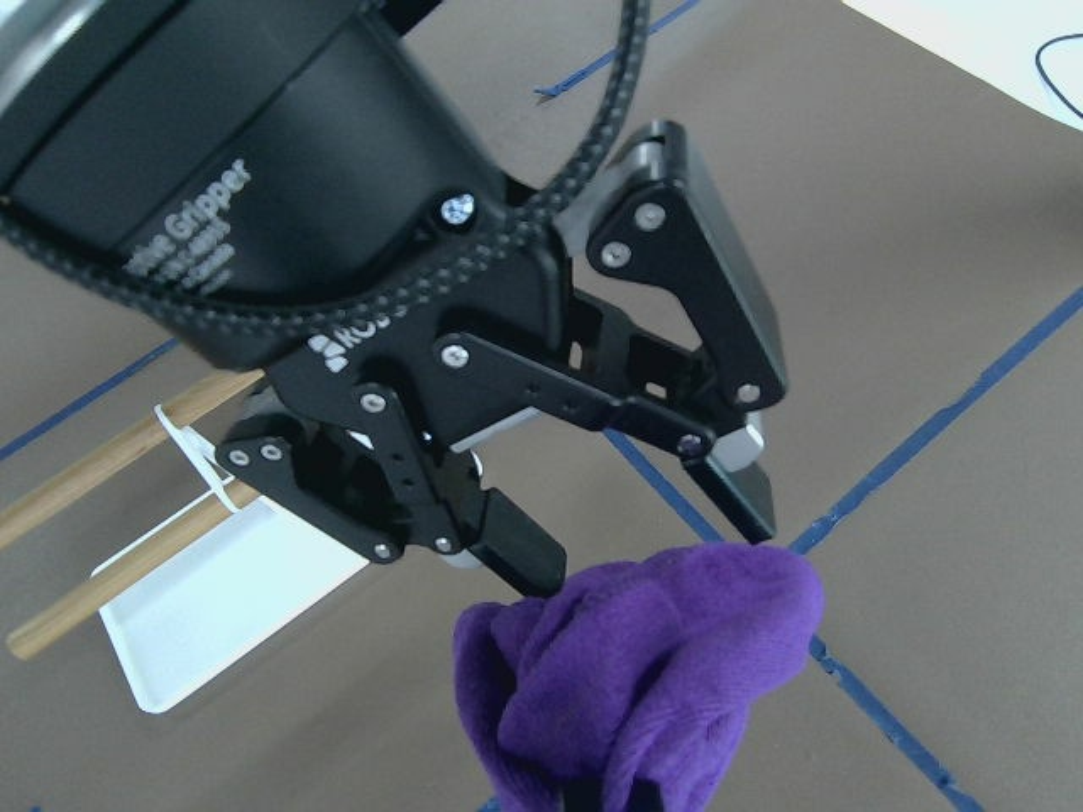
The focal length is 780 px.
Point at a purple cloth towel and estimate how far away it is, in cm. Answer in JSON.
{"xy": [626, 677], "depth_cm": 16.1}
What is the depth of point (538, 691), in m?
0.165
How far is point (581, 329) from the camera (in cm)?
18.9
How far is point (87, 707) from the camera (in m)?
0.464
